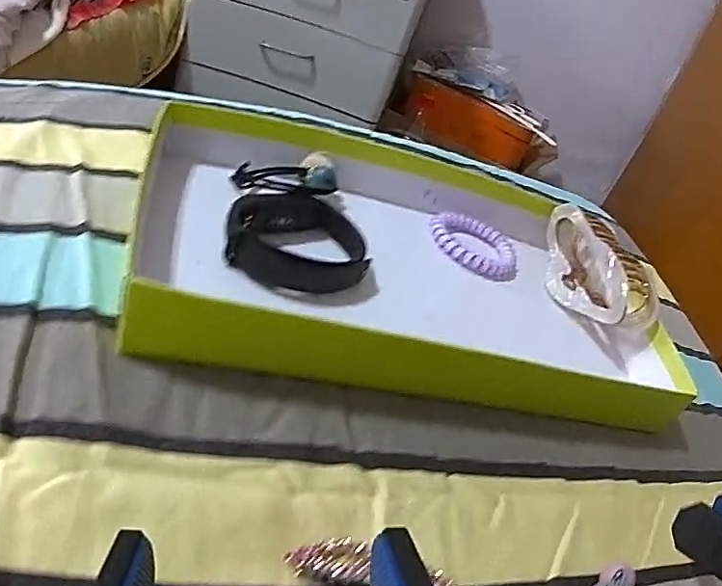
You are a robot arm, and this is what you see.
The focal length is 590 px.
- Checking: how far is pixel (611, 546) from my camera right now? Round it.
- 22 centimeters
- Checking: how far is pixel (499, 544) from my camera right now? Round it.
- 20 centimeters
- Checking: how far is pixel (173, 315) from my camera right now? Round it.
- 19 centimeters
- Checking: how far is pixel (243, 58) from my camera right now? Round it.
- 100 centimeters
- Checking: how far is pixel (496, 104) from my camera right now? Round it.
- 129 centimeters
